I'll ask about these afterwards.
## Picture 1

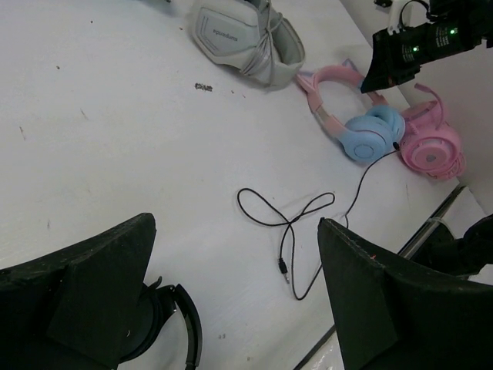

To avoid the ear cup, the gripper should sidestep left.
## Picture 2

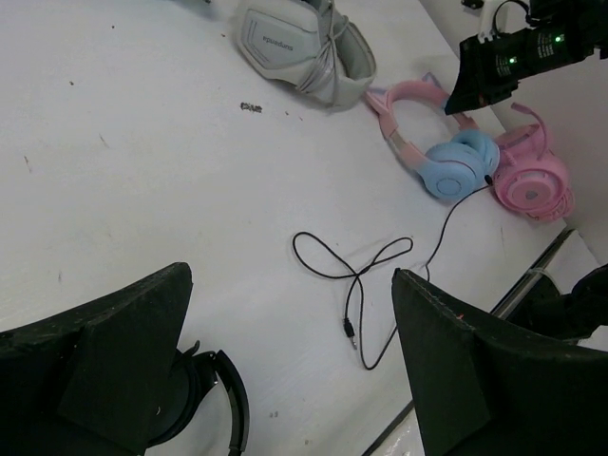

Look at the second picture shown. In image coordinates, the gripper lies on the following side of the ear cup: left.
